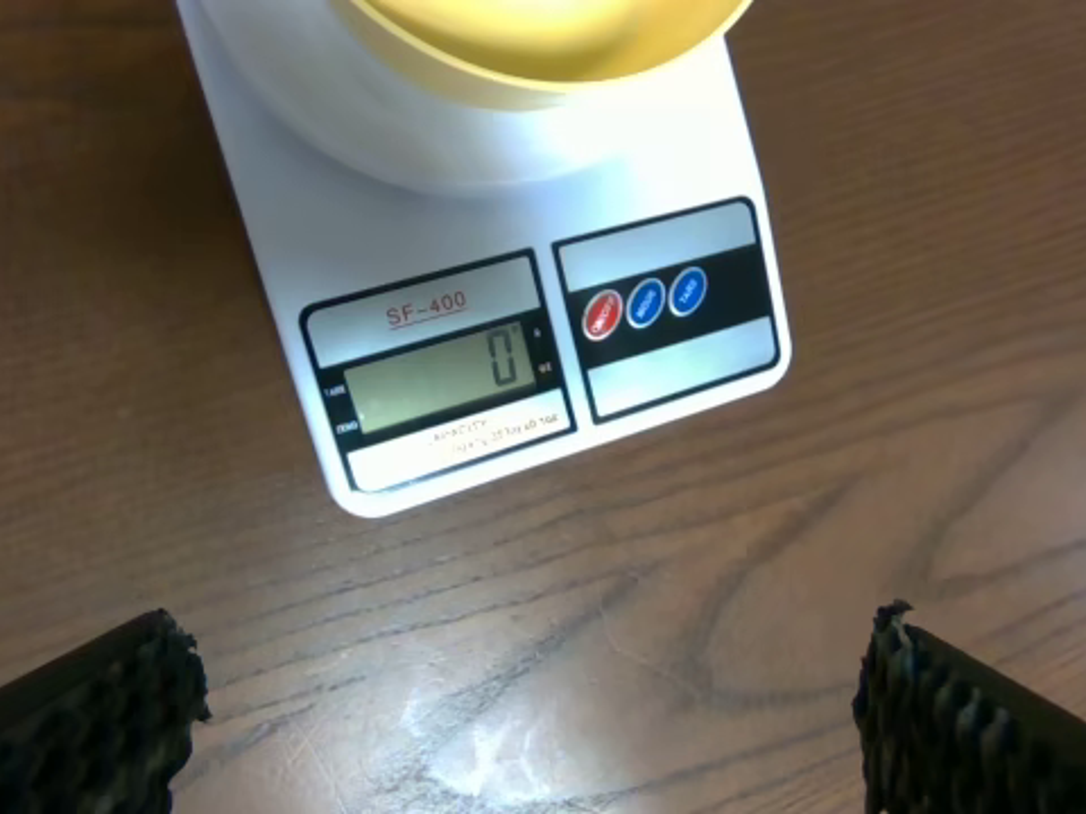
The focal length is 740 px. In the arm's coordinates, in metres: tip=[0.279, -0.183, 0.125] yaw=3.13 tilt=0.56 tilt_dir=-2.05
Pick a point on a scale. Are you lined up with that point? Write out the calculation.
Scale: pixel (270, 157)
Spot straight below the gripper: (412, 532)
Offset right in the picture: about -0.042 m
Offset up in the picture: about 0.102 m
Picture right, in the arm's axes = (cos(yaw), sin(yaw)) = (cos(3.13), sin(3.13)) = (-1.000, 0.012)
Picture up, in the arm's axes = (-sin(yaw), cos(yaw)) = (-0.012, -1.000)
Move = offset right * picture right + offset up * picture up = -0.042 * (-1.000, 0.012) + 0.102 * (-0.012, -1.000) = (0.041, -0.103) m
Goal = tip + move = (0.279, -0.183) + (0.041, -0.103) = (0.320, -0.286) m
Length of the move = sqrt(0.041^2 + (-0.103)^2) = 0.111 m
Lined up (within 0.02 m)? 0.111 >= 0.02, so no
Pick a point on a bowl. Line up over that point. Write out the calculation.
Bowl: pixel (539, 53)
Spot straight below the gripper: (412, 532)
Offset right in the picture: about 0.025 m
Offset up in the picture: about 0.128 m
Picture right, in the arm's axes = (cos(yaw), sin(yaw)) = (cos(3.13), sin(3.13)) = (-1.000, 0.012)
Picture up, in the arm's axes = (-sin(yaw), cos(yaw)) = (-0.012, -1.000)
Move = offset right * picture right + offset up * picture up = 0.025 * (-1.000, 0.012) + 0.128 * (-0.012, -1.000) = (-0.027, -0.128) m
Goal = tip + move = (0.279, -0.183) + (-0.027, -0.128) = (0.252, -0.311) m
Length of the move = sqrt((-0.027)^2 + (-0.128)^2) = 0.131 m
Lined up to begin with (within 0.02 m)? 0.131 >= 0.02, so no
